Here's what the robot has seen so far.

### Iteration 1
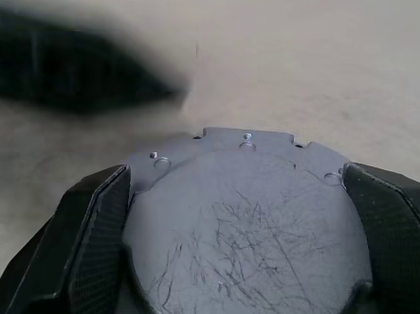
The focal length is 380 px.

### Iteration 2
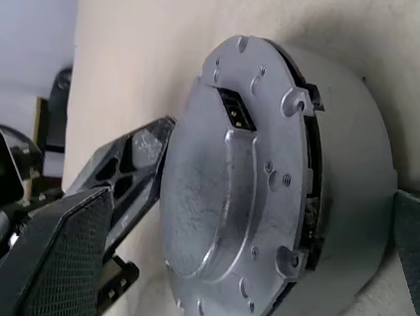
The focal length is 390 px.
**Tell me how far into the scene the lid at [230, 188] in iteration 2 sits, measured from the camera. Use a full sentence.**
The depth of the lid at [230, 188] in iteration 2 is 4.1 inches.

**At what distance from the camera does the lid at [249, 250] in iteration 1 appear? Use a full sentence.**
The depth of the lid at [249, 250] in iteration 1 is 3.4 inches.

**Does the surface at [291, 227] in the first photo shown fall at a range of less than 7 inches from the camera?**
yes

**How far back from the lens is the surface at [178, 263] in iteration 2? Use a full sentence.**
The distance from the camera to the surface at [178, 263] in iteration 2 is 5.0 inches.

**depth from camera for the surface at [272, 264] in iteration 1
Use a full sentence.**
From where the picture was taken, the surface at [272, 264] in iteration 1 is about 3.3 inches away.

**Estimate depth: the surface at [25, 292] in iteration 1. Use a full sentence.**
The range from the camera to the surface at [25, 292] in iteration 1 is 2.2 inches.

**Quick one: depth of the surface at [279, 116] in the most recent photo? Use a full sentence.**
Looking through the camera, the surface at [279, 116] in the most recent photo is about 3.6 inches away.

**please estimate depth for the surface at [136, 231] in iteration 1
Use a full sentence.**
From where the picture was taken, the surface at [136, 231] in iteration 1 is about 3.5 inches away.

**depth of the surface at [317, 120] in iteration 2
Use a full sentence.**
The z-distance from the camera to the surface at [317, 120] in iteration 2 is 3.4 inches.

